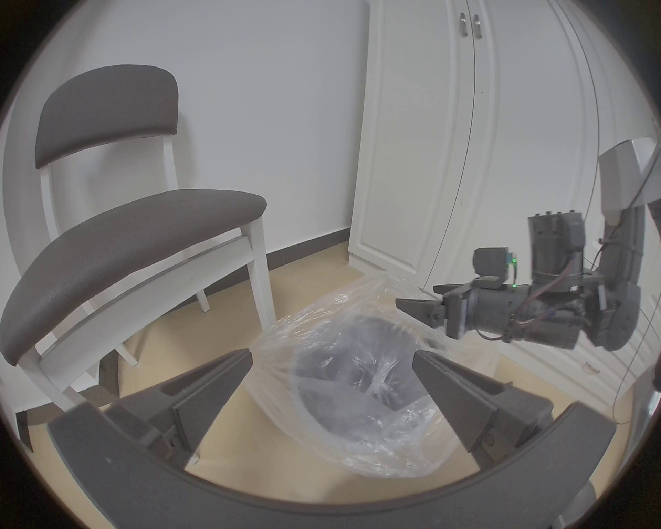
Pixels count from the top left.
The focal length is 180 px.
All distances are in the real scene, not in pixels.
how far apart the point at [387, 124] and the point at [335, 112]
Answer: 34.1 centimetres.
ok so the point at [235, 370] and the point at [292, 206], which one is further away from the camera in this shot
Answer: The point at [292, 206].
Measure the straight-line distance from the point at [296, 210] to the point at [364, 375].
Answer: 72.6 centimetres.
Which sits further from the lens, the point at [387, 124] or the point at [335, 112]?
Answer: The point at [335, 112].
Out of the point at [296, 210] and the point at [364, 375], which is closer in?
Answer: The point at [364, 375].
